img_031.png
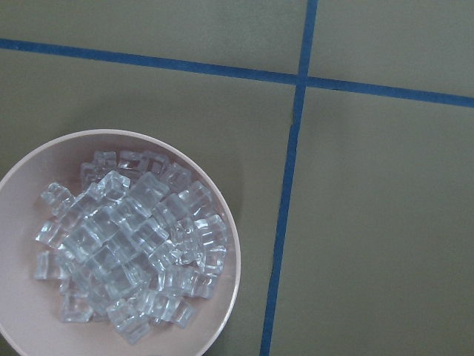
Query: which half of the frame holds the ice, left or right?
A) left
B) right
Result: A
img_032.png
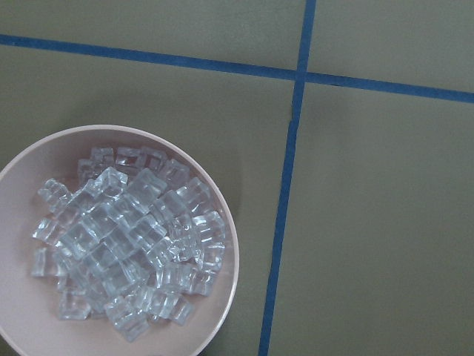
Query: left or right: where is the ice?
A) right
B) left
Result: B
